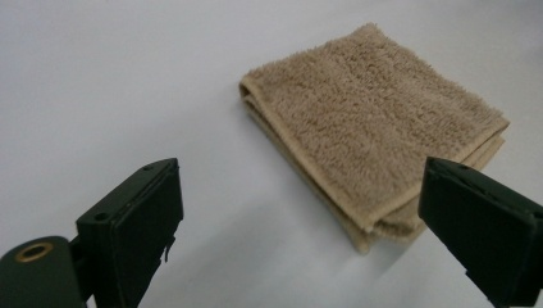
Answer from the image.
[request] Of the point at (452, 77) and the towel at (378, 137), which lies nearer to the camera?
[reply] towel at (378, 137)
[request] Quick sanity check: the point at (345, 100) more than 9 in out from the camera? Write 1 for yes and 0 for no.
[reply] 0
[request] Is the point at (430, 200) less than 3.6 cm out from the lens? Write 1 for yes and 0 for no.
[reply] 0
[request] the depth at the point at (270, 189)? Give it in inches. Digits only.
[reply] 6.2
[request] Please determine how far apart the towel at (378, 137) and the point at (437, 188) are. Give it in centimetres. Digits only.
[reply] 8.3
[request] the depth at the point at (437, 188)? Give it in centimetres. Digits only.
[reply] 8.4
